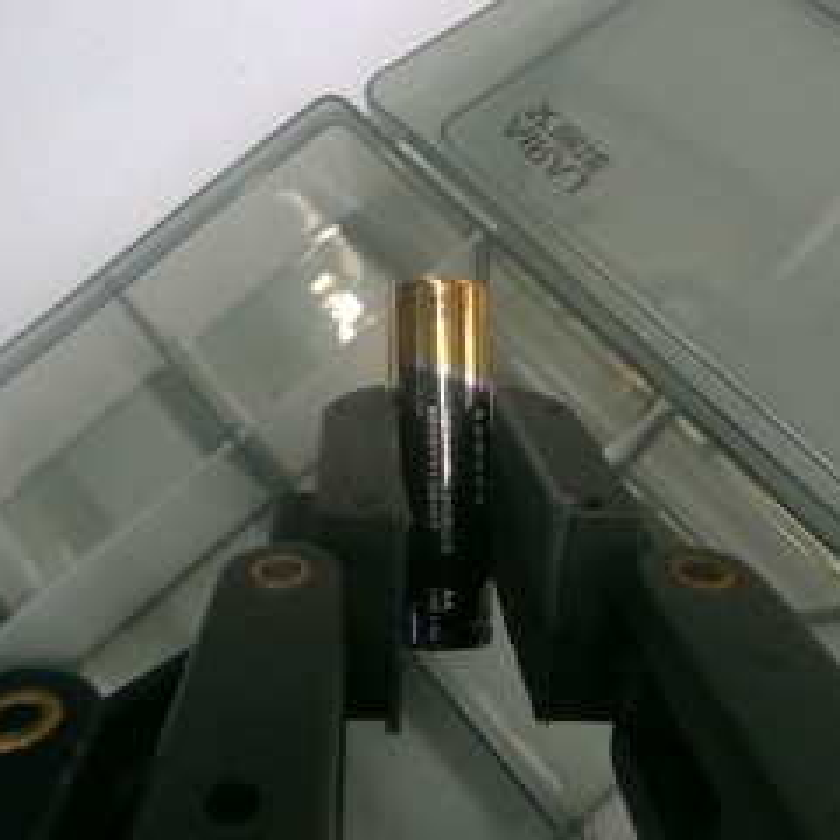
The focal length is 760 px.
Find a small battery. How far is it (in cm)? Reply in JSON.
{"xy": [439, 306], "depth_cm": 9.9}
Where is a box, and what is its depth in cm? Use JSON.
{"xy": [750, 201], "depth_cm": 18.8}
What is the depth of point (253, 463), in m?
0.153
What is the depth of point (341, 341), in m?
0.192
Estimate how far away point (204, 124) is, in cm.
21.9
